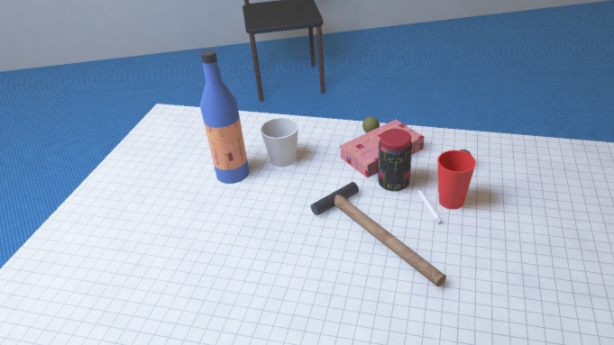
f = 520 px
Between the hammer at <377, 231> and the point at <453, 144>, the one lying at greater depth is the point at <453, 144>.
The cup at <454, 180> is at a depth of 99.1cm.
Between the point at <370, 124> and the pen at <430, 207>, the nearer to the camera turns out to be the pen at <430, 207>.
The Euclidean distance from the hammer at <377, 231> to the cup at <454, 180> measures 18.1cm.
